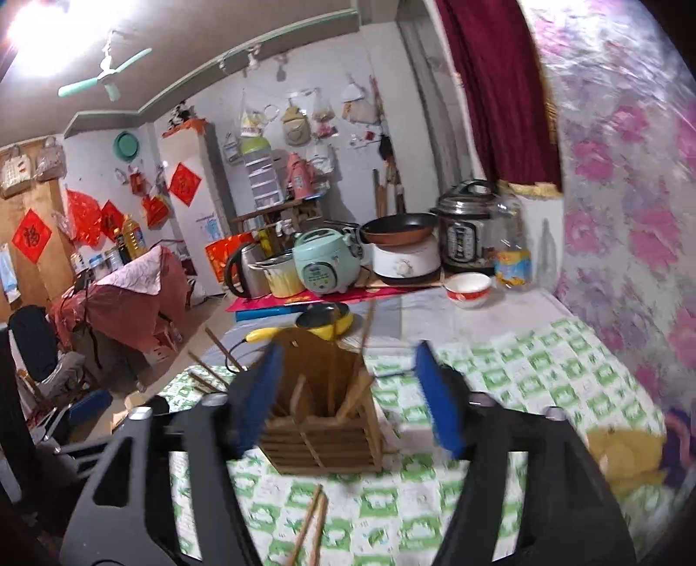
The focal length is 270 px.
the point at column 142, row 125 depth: 2.018 metres
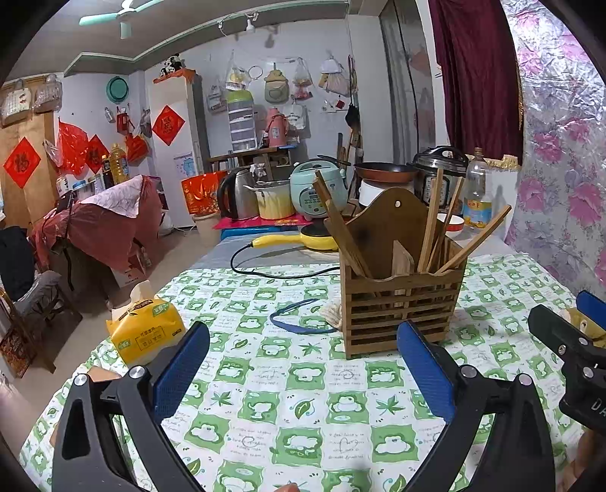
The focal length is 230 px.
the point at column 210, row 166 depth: 2.236 metres
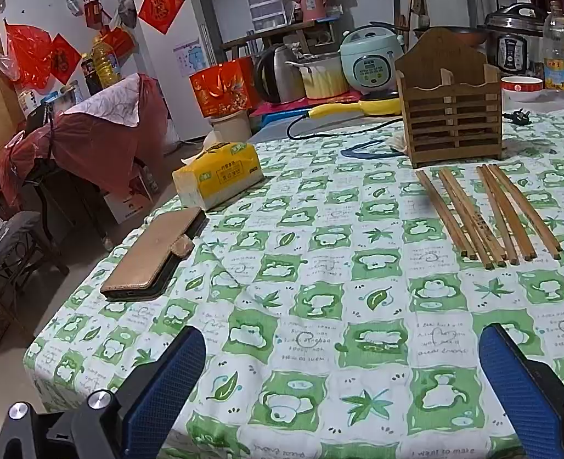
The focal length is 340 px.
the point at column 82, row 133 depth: 1.362 metres
